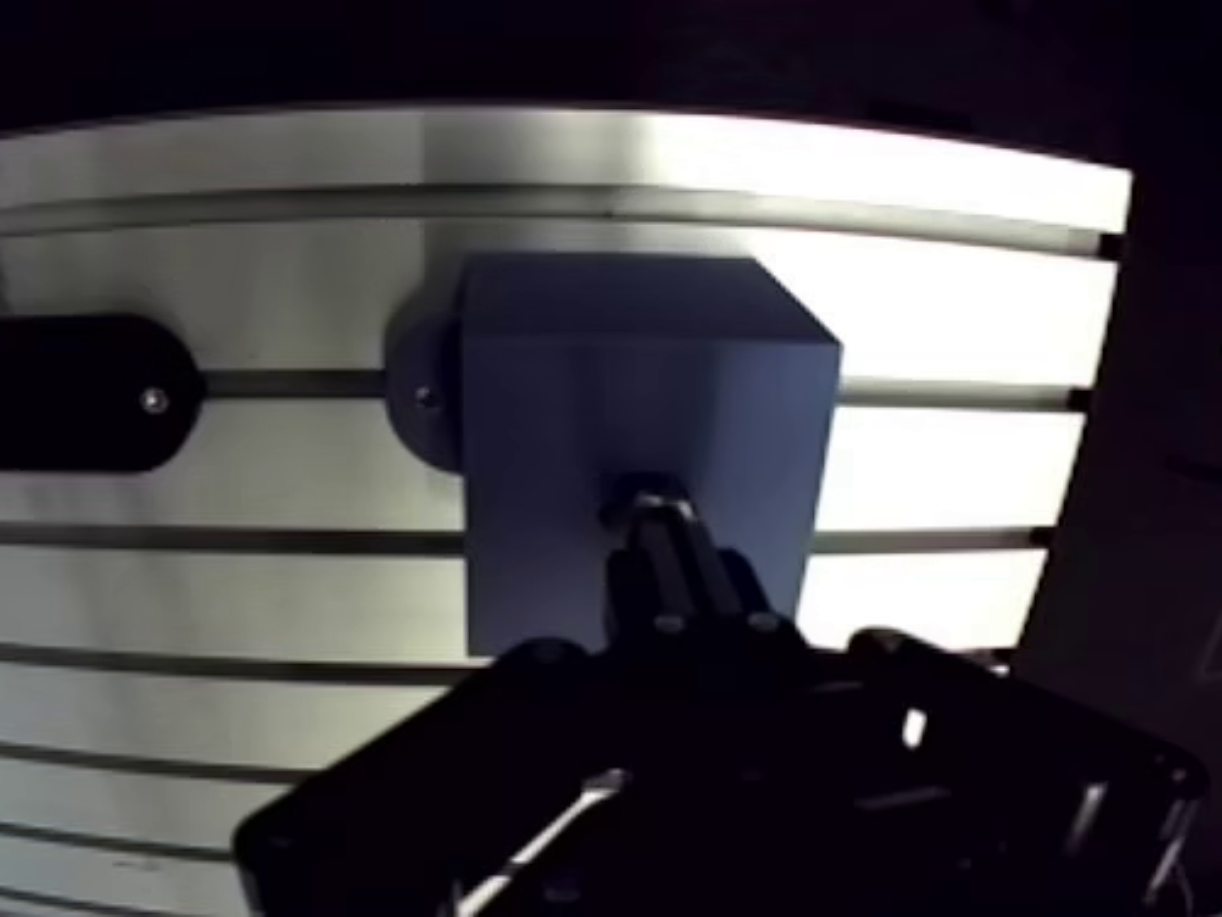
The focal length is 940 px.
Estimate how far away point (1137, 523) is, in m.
1.278
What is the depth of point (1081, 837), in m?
0.095
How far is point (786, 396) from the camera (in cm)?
17.7
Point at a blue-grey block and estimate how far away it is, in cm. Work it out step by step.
Location: (647, 357)
Edges: (464, 454), (823, 454)
Size in pixels = 823 - 464 = 359 px
Real size ~ 7.2 cm
Distance from the camera = focal length * real size / size in pixels = 940 * 7.2 / 359 = 18.9 cm
